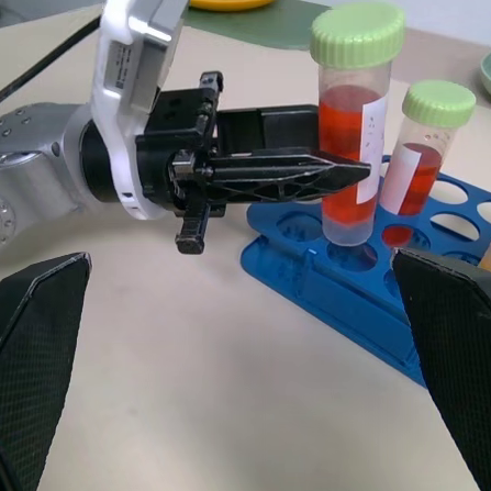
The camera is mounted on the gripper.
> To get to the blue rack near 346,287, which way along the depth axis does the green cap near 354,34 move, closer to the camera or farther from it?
farther
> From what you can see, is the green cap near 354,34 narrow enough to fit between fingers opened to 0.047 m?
yes
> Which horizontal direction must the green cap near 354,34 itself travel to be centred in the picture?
left
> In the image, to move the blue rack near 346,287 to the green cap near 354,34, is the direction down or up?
up
